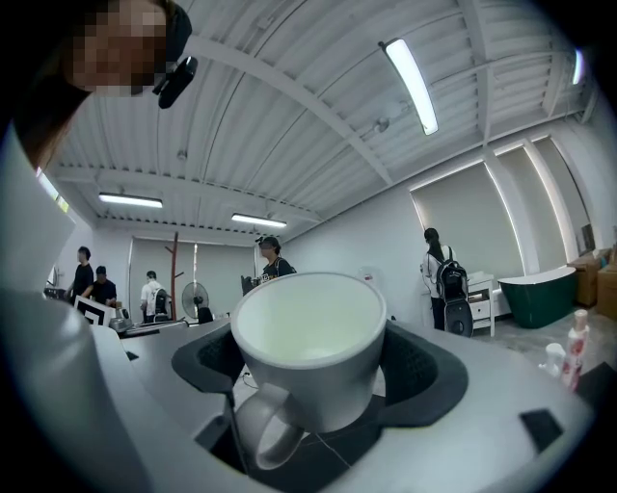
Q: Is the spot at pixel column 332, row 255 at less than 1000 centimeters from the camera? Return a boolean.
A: True
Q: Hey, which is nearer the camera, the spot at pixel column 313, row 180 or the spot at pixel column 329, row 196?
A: The spot at pixel column 313, row 180.
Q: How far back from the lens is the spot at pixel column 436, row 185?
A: About 227 centimeters.
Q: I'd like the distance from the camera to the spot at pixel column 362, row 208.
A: About 347 centimeters.
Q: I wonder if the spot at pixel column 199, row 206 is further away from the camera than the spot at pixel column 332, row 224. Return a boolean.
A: False
